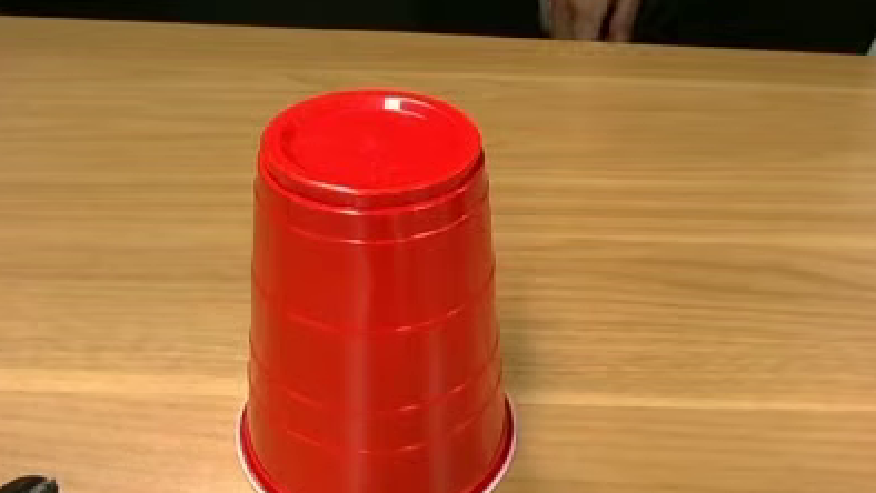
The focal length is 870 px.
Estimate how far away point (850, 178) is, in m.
0.467
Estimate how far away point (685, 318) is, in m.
0.361
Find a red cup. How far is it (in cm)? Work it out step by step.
Location: (379, 420)
Opposite edges: (252, 314), (494, 314)
Size in the image = 494 - 252 = 242 px
Actual size ~ 6.9 cm
Depth = focal length * actual size / size in the image = 870 * 6.9 / 242 = 24.8 cm
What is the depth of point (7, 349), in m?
0.325
